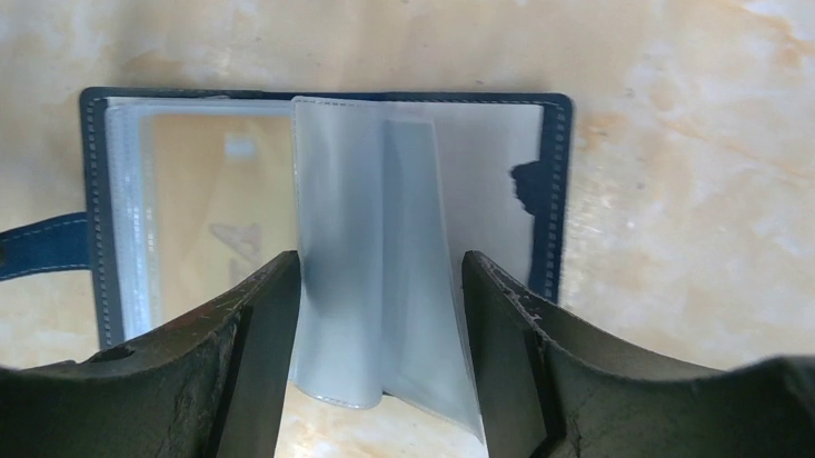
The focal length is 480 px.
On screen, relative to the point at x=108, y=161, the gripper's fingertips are lower.
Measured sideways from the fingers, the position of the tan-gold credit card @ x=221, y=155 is 54 mm to the left.
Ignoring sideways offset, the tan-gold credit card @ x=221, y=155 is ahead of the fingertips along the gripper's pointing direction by 33 mm.
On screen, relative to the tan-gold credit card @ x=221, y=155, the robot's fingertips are lower.
